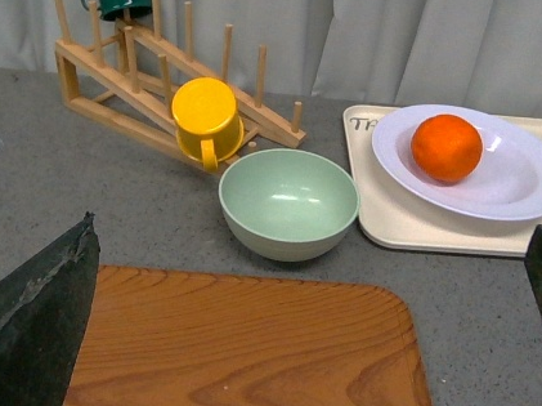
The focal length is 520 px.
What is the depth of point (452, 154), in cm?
56.6
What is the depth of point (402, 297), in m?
0.47
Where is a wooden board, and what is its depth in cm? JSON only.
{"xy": [234, 358], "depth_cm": 39.4}
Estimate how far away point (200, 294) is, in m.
0.44
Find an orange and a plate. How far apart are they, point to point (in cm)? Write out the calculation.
Orange: at (448, 150), depth ≈ 56.7 cm
Plate: at (519, 183), depth ≈ 61.9 cm
Offset in the image plane ≈ 11.3 cm
Depth offset = 61.9 − 56.7 = 5.2 cm
Total distance = √(offset in the image plane² + depth offset²) = √(11.3² + 5.2²) = 12.4 cm
